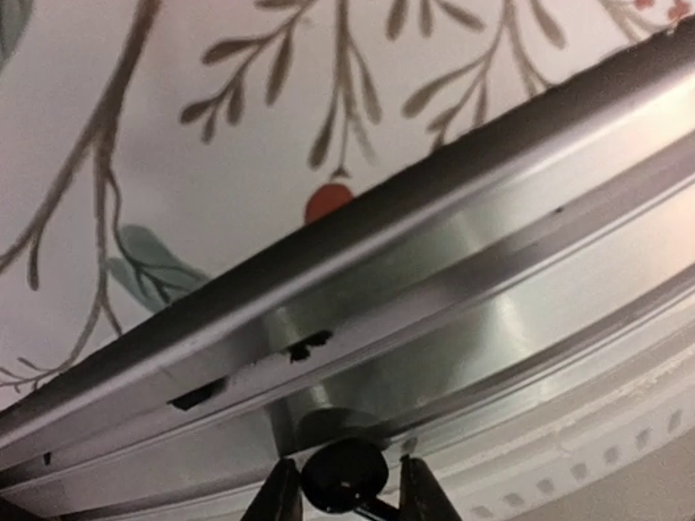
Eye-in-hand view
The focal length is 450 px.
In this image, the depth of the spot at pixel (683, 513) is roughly 231 mm.
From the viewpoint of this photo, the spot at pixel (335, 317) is 66 mm away.
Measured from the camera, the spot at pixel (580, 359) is 81 mm away.
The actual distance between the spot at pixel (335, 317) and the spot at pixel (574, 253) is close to 38 mm.
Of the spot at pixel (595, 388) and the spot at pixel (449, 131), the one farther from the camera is the spot at pixel (595, 388).
